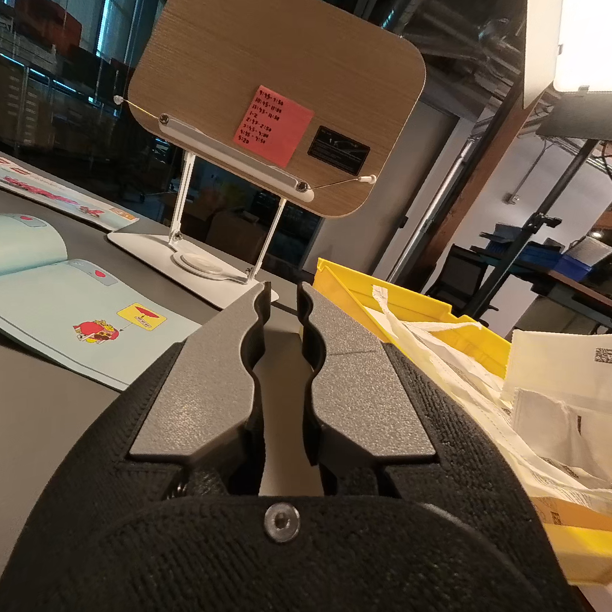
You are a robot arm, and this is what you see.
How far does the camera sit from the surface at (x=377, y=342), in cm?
9.8 centimetres
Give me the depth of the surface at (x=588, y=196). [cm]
470.3 centimetres
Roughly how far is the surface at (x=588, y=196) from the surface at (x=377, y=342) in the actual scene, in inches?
248.1 inches
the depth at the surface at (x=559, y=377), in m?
0.266 metres
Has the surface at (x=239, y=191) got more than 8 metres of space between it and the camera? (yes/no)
no
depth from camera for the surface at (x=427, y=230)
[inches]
113.3 inches
